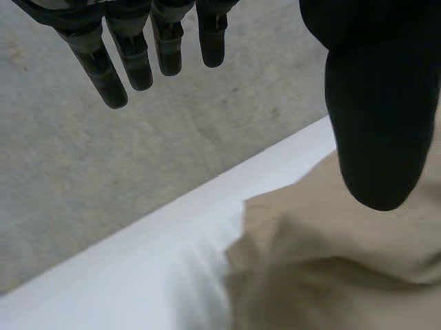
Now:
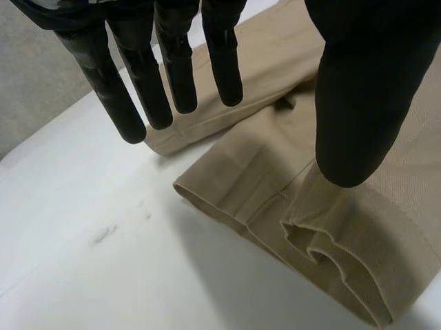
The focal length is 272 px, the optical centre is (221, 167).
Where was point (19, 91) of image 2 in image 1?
[65, 162]
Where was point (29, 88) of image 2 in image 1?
[75, 161]
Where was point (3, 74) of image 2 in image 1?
[57, 144]
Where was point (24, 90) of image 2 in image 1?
[70, 162]
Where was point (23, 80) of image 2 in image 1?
[73, 153]
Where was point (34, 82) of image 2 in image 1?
[83, 156]
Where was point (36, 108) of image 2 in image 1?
[74, 181]
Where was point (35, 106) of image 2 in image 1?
[74, 179]
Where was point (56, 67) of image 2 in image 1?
[109, 146]
